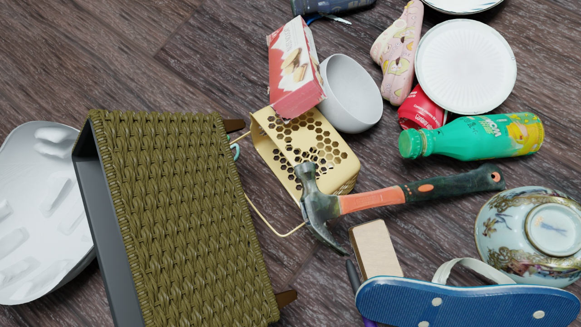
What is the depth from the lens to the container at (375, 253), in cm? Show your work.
Opposite edges: (366, 222), (383, 275)
True size across the view ≈ 8.4 cm
Size in pixels = √((383 - 366)² + (275 - 222)²) = 56 px
Focal length ≈ 420 px
Depth = focal length × true size / size in pixels = 420 × 8.4 / 56 = 63.0 cm
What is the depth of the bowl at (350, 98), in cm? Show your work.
Opposite edges: (344, 54), (344, 132)
True size across the view ≈ 13.0 cm
Size in pixels = 132 - 54 = 78 px
Depth = focal length × true size / size in pixels = 420 × 13.0 / 78 = 70.0 cm
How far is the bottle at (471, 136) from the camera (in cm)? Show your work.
Opposite edges: (397, 144), (544, 133)
True size across the view ≈ 22.2 cm
Size in pixels = √((544 - 397)² + (144 - 133)²) = 147 px
Depth = focal length × true size / size in pixels = 420 × 22.2 / 147 = 63.4 cm
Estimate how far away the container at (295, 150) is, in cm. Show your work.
Opposite edges: (258, 110), (346, 194)
True size across the view ≈ 19.3 cm
Size in pixels = √((346 - 258)² + (194 - 110)²) = 122 px
Depth = focal length × true size / size in pixels = 420 × 19.3 / 122 = 66.4 cm
